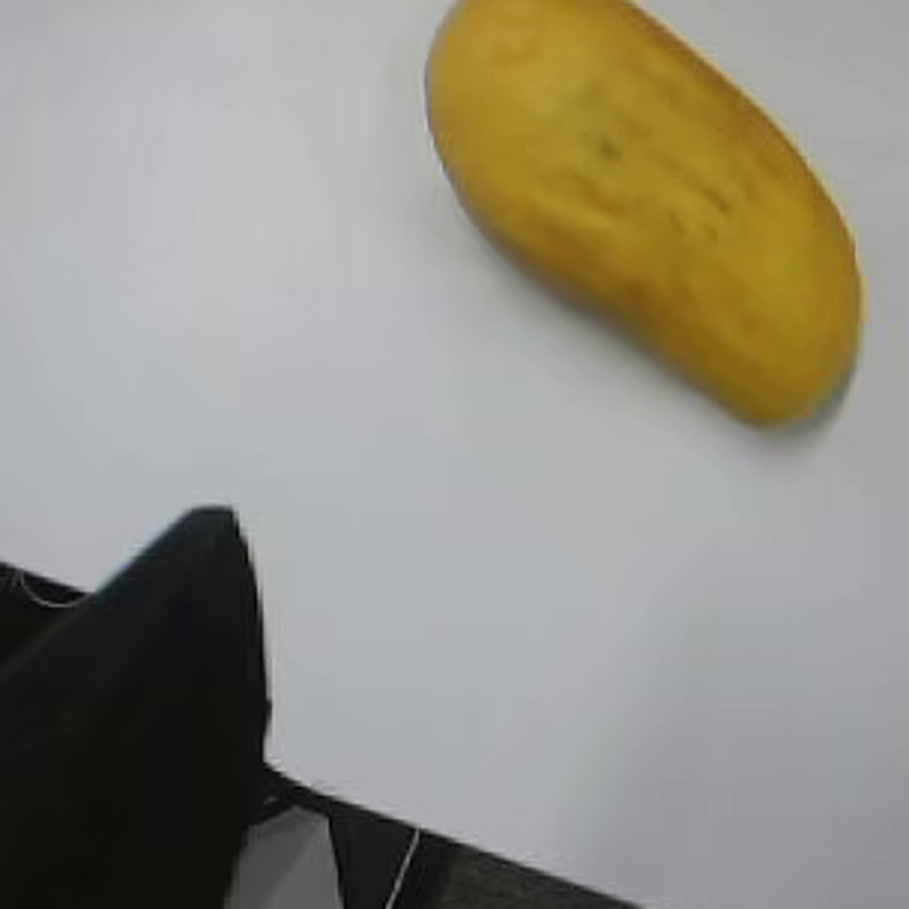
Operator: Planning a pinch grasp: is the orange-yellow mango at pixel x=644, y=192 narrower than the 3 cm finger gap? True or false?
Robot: false
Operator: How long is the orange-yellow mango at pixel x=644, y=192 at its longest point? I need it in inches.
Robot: 4 in
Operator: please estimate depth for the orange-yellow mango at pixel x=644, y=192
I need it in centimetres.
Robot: 30 cm
